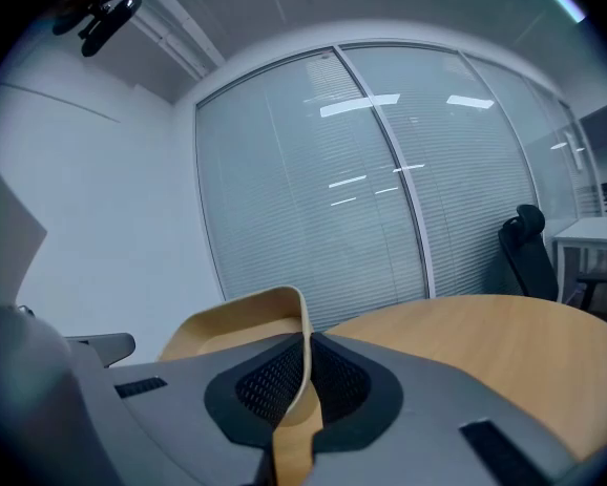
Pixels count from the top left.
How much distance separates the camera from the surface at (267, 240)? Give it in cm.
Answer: 73.2cm
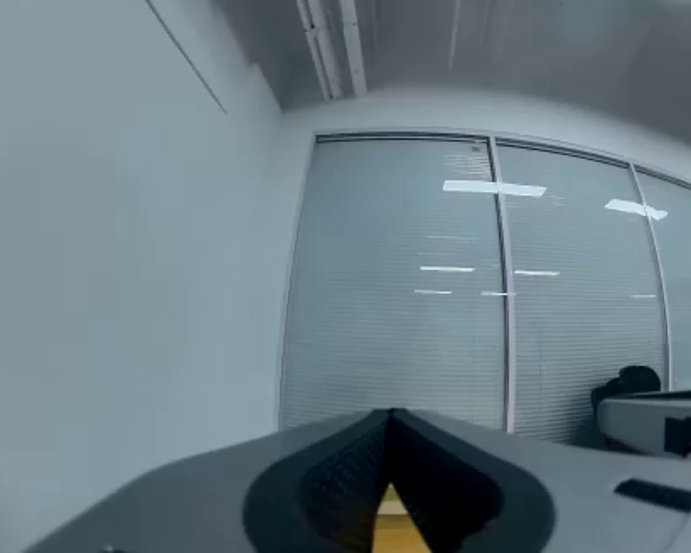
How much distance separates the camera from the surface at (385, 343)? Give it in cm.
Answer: 104.5cm
